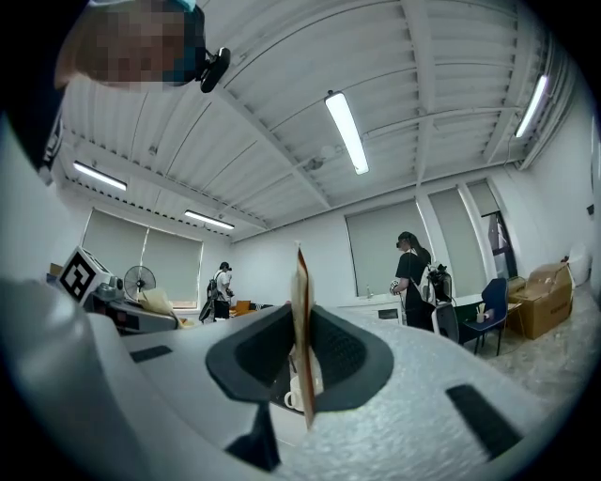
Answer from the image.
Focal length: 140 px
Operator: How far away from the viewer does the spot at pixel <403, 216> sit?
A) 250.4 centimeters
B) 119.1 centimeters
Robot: A
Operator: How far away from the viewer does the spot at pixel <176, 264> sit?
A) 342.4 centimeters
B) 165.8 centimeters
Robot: A
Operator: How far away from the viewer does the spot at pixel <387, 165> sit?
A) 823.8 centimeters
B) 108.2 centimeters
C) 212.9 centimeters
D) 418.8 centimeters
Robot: C
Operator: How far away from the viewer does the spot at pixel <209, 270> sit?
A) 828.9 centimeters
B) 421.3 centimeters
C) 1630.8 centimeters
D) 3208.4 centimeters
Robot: B
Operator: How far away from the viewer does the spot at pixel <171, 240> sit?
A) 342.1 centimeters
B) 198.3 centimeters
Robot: A
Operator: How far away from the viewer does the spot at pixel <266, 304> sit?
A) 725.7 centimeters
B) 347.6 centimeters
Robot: B
